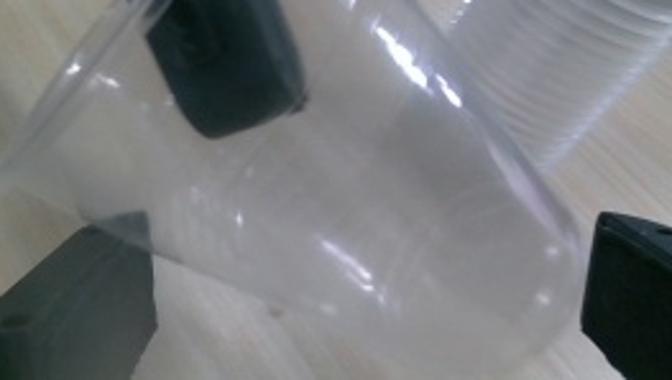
What's the depth of the surface at [509, 54] in this frame in centimeters?
19.8
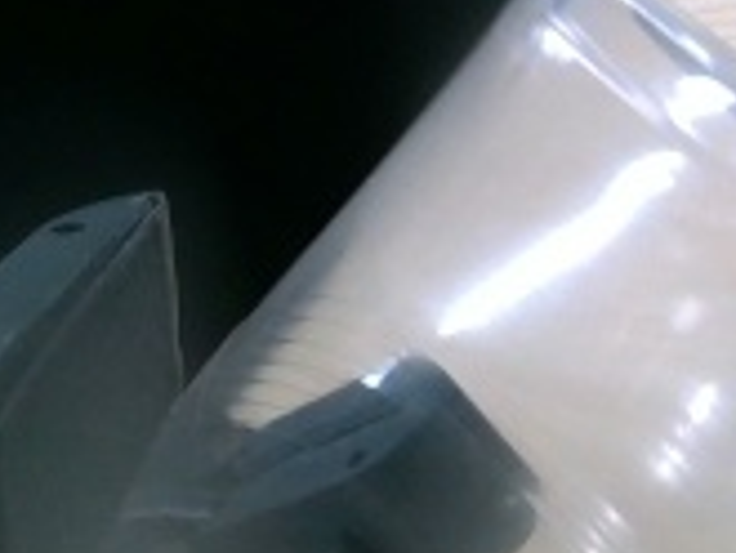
What's the depth of the surface at [399, 46] in this frame in centimeters?
134.3
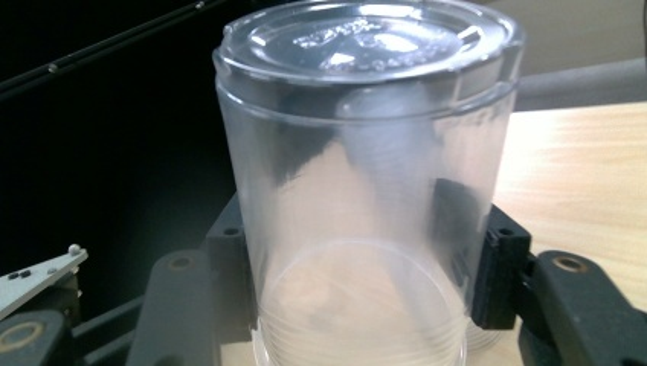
What's the depth of the surface at [189, 19] in this frame in centimeters?
119.5
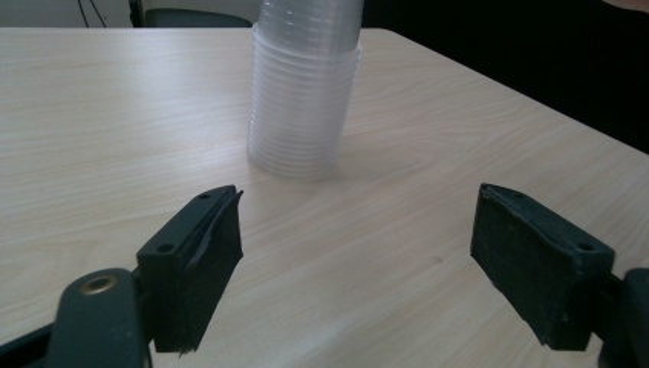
What's the depth of the surface at [0, 138] in this frame in centimeters?
22.5
